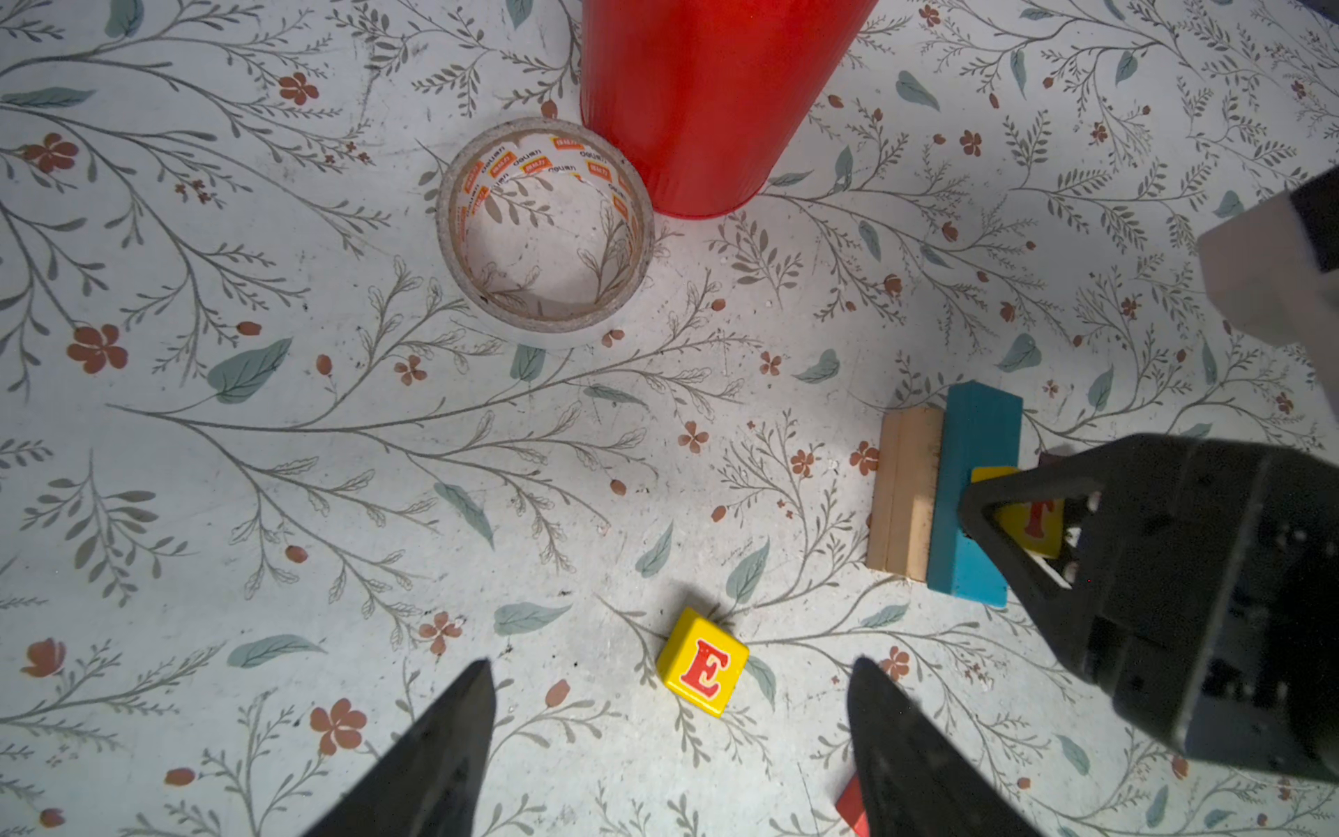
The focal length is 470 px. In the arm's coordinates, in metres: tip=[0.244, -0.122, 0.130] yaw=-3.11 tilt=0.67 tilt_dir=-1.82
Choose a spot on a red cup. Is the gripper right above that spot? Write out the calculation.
Red cup: at (704, 77)
Spot straight below the gripper: (607, 589)
Gap right in the image ≈ 0.021 m
Gap up in the image ≈ 0.170 m
Image right, in the arm's axes = (cos(yaw), sin(yaw)) = (cos(-3.11), sin(-3.11)) = (-1.000, -0.032)
Image up, in the arm's axes = (-sin(yaw), cos(yaw)) = (0.032, -1.000)
Move = gap right * image right + gap up * image up = 0.021 * (-1.000, -0.032) + 0.170 * (0.032, -1.000) = (-0.016, -0.171) m
Goal = tip + move = (0.244, -0.122) + (-0.016, -0.171) = (0.228, -0.293) m
Distance to move = sqrt((-0.016)^2 + (-0.171)^2) = 0.172 m
Lined up (within 0.02 m)? 0.172 >= 0.02, so no
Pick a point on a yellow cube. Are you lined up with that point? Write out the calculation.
Yellow cube: at (704, 658)
Spot straight below the gripper: (607, 589)
Gap right in the image ≈ 0.038 m
Gap up in the image ≈ -0.024 m
Image right, in the arm's axes = (cos(yaw), sin(yaw)) = (cos(-3.11), sin(-3.11)) = (-1.000, -0.032)
Image up, in the arm's axes = (-sin(yaw), cos(yaw)) = (0.032, -1.000)
Move = gap right * image right + gap up * image up = 0.038 * (-1.000, -0.032) + (-0.024) * (0.032, -1.000) = (-0.039, 0.023) m
Goal = tip + move = (0.244, -0.122) + (-0.039, 0.023) = (0.205, -0.099) m
Distance to move = sqrt((-0.039)^2 + 0.023^2) = 0.045 m
Lined up (within 0.02 m)? 0.045 >= 0.02, so no
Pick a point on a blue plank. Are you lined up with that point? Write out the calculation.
Blue plank: at (983, 416)
Spot straight below the gripper: (607, 589)
Gap right in the image ≈ 0.163 m
Gap up in the image ≈ 0.071 m
Image right, in the arm's axes = (cos(yaw), sin(yaw)) = (cos(-3.11), sin(-3.11)) = (-1.000, -0.032)
Image up, in the arm's axes = (-sin(yaw), cos(yaw)) = (0.032, -1.000)
Move = gap right * image right + gap up * image up = 0.163 * (-1.000, -0.032) + 0.071 * (0.032, -1.000) = (-0.161, -0.076) m
Goal = tip + move = (0.244, -0.122) + (-0.161, -0.076) = (0.083, -0.198) m
Distance to move = sqrt((-0.161)^2 + (-0.076)^2) = 0.178 m
Lined up (within 0.02 m)? 0.178 >= 0.02, so no
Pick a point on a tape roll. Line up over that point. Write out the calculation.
Tape roll: at (546, 216)
Spot straight below the gripper: (607, 589)
Gap right in the image ≈ -0.033 m
Gap up in the image ≈ 0.162 m
Image right, in the arm's axes = (cos(yaw), sin(yaw)) = (cos(-3.11), sin(-3.11)) = (-1.000, -0.032)
Image up, in the arm's axes = (-sin(yaw), cos(yaw)) = (0.032, -1.000)
Move = gap right * image right + gap up * image up = -0.033 * (-1.000, -0.032) + 0.162 * (0.032, -1.000) = (0.038, -0.161) m
Goal = tip + move = (0.244, -0.122) + (0.038, -0.161) = (0.282, -0.283) m
Distance to move = sqrt(0.038^2 + (-0.161)^2) = 0.165 m
Lined up to begin with (within 0.02 m)? 0.165 >= 0.02, so no
